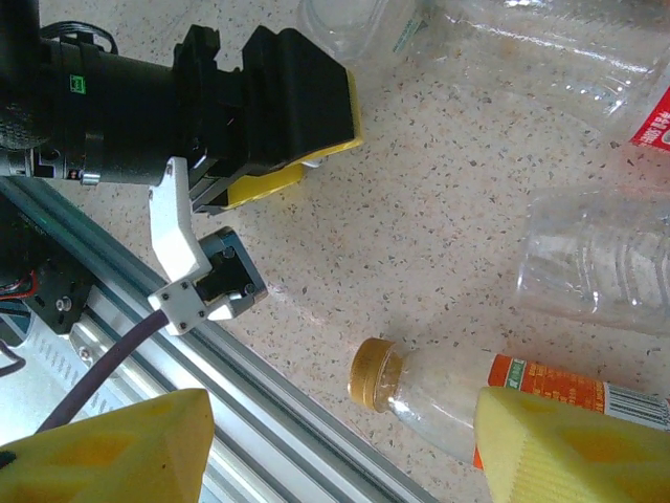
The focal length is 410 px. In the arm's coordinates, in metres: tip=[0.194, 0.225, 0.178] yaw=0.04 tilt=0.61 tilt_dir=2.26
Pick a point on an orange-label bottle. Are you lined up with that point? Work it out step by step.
Orange-label bottle: at (445, 394)
Going straight down, the gripper lands at: (450, 316)
Offset right in the image ≈ 0.004 m
Offset up in the image ≈ -0.032 m
Image right, in the arm's axes = (cos(yaw), sin(yaw)) = (cos(0.04), sin(0.04)) = (0.999, 0.040)
Image up, in the arm's axes = (-sin(yaw), cos(yaw)) = (-0.040, 0.999)
Move = offset right * image right + offset up * image up = 0.004 * (0.999, 0.040) + (-0.032) * (-0.040, 0.999) = (0.005, -0.032) m
Target = tip + move = (0.194, 0.225) + (0.005, -0.032) = (0.199, 0.193) m
Length of the move = sqrt(0.005^2 + (-0.032)^2) = 0.032 m
Lined up (within 0.02 m)? 0.032 >= 0.02, so no
